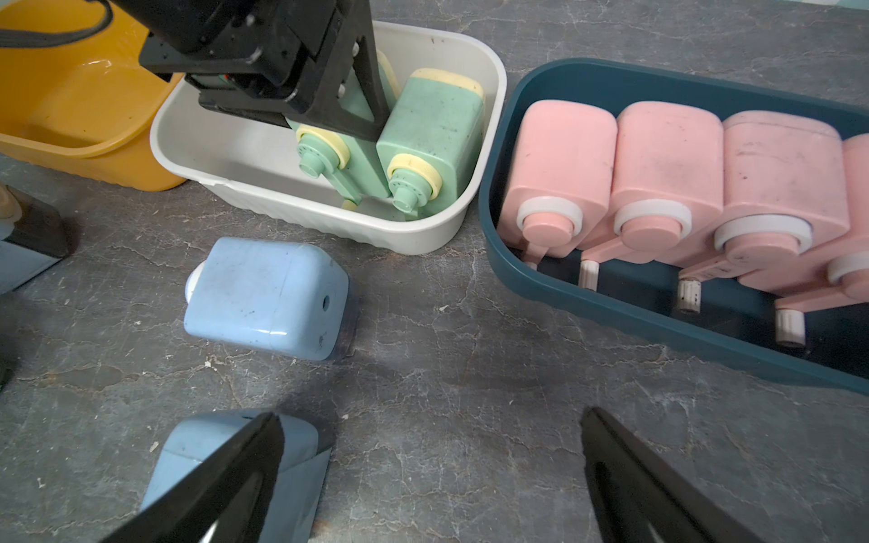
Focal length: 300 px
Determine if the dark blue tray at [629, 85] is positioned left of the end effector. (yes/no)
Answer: no
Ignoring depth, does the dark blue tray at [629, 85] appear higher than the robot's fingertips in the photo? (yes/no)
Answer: yes
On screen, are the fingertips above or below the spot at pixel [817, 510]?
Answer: above
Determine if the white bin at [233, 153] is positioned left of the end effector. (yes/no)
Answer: yes
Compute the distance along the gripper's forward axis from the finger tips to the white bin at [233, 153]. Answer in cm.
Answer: ~23.8 centimeters
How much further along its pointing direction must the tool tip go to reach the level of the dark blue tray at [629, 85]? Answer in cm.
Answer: ~18.6 centimeters
